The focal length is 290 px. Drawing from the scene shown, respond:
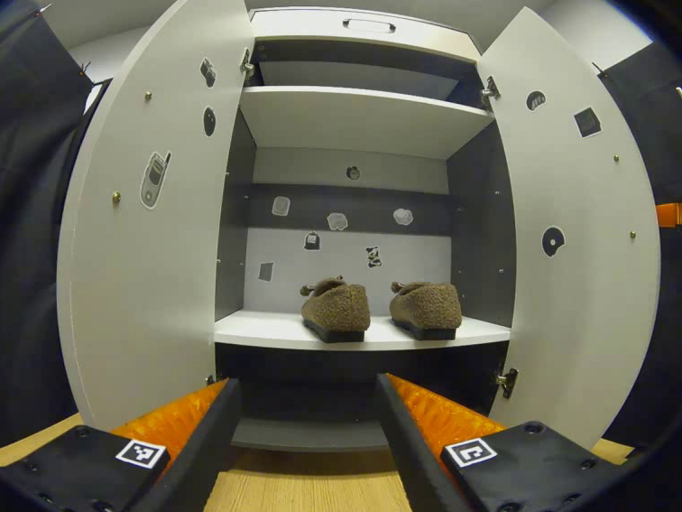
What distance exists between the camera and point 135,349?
0.551ft

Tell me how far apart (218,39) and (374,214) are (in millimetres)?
534

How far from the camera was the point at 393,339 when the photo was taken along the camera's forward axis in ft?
1.277

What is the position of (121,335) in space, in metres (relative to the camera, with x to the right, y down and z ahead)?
(-0.151, 0.065, 0.151)

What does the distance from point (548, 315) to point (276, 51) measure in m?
0.732

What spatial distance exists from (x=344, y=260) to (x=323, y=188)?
0.200m

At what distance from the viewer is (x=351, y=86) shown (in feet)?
1.958

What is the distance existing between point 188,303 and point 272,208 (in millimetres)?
421

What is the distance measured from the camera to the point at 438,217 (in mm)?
699

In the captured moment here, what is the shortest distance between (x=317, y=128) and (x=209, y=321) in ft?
1.570

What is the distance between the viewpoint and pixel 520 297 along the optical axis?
399 millimetres

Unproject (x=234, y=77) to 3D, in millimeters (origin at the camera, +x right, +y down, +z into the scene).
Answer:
(-156, -316, 344)

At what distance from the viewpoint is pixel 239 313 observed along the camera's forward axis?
566 mm

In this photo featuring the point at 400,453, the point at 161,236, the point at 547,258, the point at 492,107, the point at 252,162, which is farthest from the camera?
the point at 252,162

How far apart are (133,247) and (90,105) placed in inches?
46.85

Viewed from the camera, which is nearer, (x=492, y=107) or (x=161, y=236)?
(x=161, y=236)

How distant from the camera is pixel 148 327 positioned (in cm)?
19.0

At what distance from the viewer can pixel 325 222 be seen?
2.195 ft

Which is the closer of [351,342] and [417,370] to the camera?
[351,342]

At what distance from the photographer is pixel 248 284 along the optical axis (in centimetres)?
65.2

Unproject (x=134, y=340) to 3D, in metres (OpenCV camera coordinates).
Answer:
(-0.153, 0.075, 0.168)

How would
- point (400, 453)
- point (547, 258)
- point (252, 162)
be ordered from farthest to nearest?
point (252, 162) → point (547, 258) → point (400, 453)

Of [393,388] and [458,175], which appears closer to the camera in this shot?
[393,388]
